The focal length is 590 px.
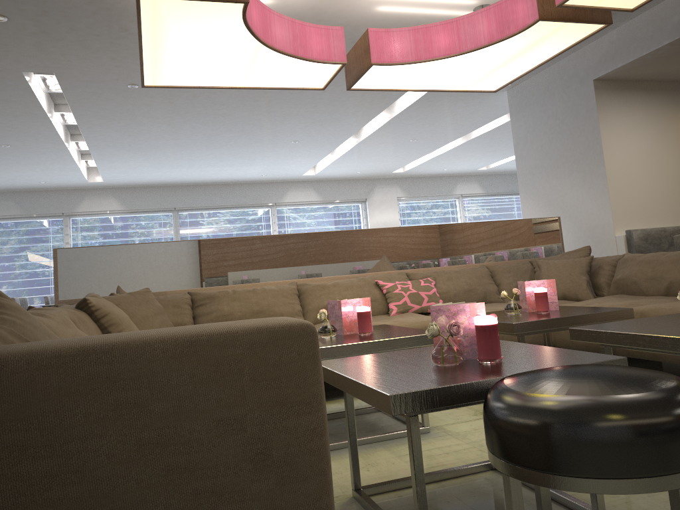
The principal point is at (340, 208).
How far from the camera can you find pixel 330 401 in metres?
3.25

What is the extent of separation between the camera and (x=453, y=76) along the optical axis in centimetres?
383

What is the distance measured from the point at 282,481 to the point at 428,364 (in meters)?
0.92

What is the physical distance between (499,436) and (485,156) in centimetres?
930

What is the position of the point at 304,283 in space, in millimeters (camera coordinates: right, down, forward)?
(-235, 496, 3879)

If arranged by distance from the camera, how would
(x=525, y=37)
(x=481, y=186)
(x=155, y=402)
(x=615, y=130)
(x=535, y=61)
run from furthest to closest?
(x=481, y=186) > (x=615, y=130) > (x=535, y=61) > (x=525, y=37) > (x=155, y=402)

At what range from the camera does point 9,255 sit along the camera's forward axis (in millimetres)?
9468

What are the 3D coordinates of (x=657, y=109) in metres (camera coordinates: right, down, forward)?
(2.85, -0.89, 5.27)

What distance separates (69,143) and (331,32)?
508 cm

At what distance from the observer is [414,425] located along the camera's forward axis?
4.52 feet

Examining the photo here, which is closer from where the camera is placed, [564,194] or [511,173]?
[564,194]

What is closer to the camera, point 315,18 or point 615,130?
point 315,18

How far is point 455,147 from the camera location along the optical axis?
9.10 meters

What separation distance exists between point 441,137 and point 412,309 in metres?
4.86

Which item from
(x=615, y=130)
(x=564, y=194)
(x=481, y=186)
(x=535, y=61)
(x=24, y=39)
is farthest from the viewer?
(x=481, y=186)

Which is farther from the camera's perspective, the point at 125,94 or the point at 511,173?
the point at 511,173

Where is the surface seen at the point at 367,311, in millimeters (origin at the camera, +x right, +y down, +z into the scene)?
(124, 463, 2641)

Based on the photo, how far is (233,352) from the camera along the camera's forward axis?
2.62ft

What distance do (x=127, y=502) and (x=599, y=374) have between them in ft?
2.85

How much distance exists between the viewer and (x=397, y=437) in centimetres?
241

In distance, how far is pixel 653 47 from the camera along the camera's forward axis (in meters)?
4.48

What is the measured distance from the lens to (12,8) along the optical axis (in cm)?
364

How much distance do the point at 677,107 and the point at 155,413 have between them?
5.79 meters
